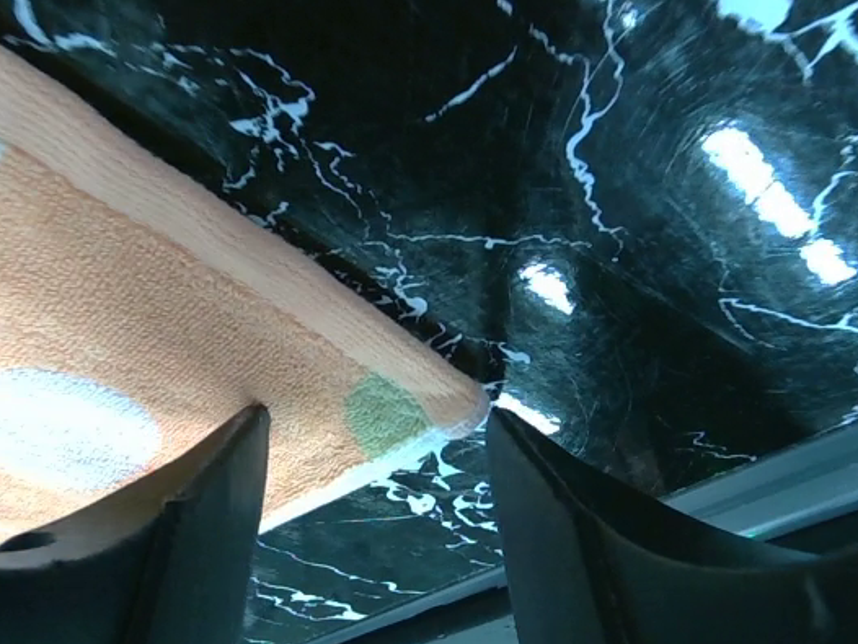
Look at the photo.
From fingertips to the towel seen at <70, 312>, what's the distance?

2.7 in away.

